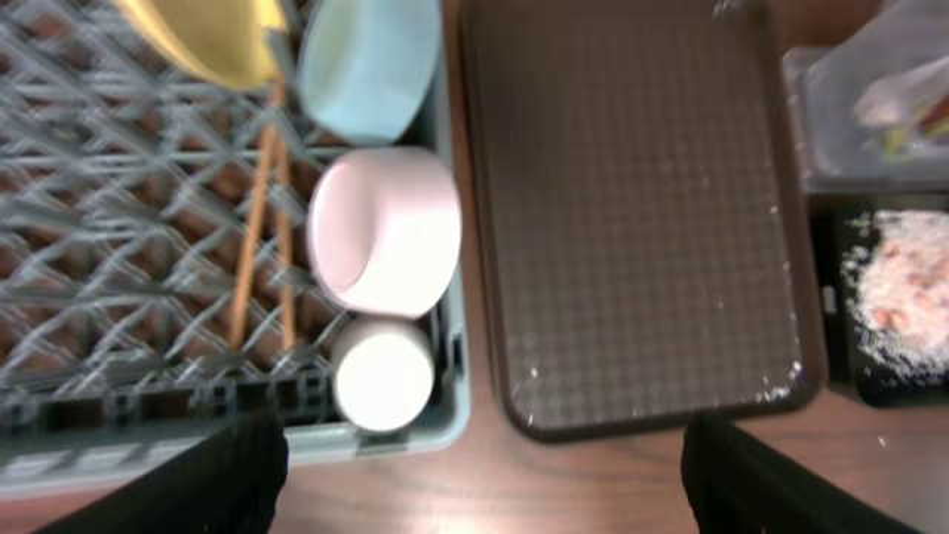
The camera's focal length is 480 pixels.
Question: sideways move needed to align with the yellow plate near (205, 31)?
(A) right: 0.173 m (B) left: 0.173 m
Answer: B

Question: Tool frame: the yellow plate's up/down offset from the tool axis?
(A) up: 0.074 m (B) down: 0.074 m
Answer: A

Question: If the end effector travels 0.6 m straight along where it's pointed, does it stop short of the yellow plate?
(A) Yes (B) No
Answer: B

